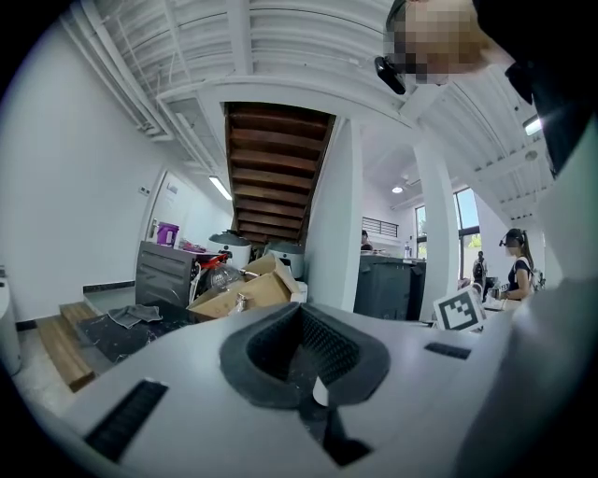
distance the point at column 220, row 127 and the point at column 255, row 161
Report lengths in m. Round it.
~0.6m

The point at column 194, row 262 — depth (m)? Round it.
~0.8m

the point at column 318, row 156 further than 0.9m from cam
yes

Depth estimate for the point at column 294, row 222, please. Report lengths in m. Round it.
~2.5m

depth of the point at column 400, row 172
Report lengths in m. Round it.
~4.2m

